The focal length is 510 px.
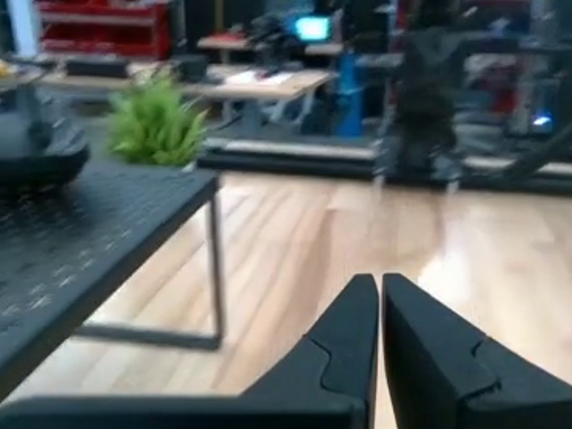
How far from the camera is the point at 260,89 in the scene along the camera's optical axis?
2.035 m

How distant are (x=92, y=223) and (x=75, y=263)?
0.043m

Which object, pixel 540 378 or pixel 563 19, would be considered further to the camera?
pixel 563 19

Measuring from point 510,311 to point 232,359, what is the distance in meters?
0.242

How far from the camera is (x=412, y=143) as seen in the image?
0.724 m

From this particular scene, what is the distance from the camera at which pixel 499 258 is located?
0.517 m

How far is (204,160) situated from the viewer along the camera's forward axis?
804 mm

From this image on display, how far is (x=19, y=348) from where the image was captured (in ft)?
0.568

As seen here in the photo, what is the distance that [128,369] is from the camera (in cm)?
36.8

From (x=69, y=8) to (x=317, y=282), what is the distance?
5.001m

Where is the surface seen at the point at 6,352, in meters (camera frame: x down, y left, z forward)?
(0.044, 0.089, 0.170)

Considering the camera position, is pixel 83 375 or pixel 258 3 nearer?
pixel 83 375

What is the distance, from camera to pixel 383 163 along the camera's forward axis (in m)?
0.755

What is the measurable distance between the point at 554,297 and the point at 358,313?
0.439m

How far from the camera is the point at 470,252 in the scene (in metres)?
0.534

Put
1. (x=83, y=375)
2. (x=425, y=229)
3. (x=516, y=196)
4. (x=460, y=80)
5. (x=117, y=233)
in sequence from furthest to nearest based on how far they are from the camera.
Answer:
(x=516, y=196) > (x=425, y=229) > (x=460, y=80) > (x=83, y=375) > (x=117, y=233)

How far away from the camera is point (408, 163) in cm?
73.6

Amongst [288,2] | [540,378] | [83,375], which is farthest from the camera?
[288,2]

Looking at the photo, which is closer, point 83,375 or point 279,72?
point 83,375

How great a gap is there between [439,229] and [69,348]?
409 millimetres

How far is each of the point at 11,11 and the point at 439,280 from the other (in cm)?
519.7

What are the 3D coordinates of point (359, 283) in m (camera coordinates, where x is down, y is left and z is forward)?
(0.014, -0.015, 0.100)

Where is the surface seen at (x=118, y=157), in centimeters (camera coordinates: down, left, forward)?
(-5.9, 17.1, 54.0)
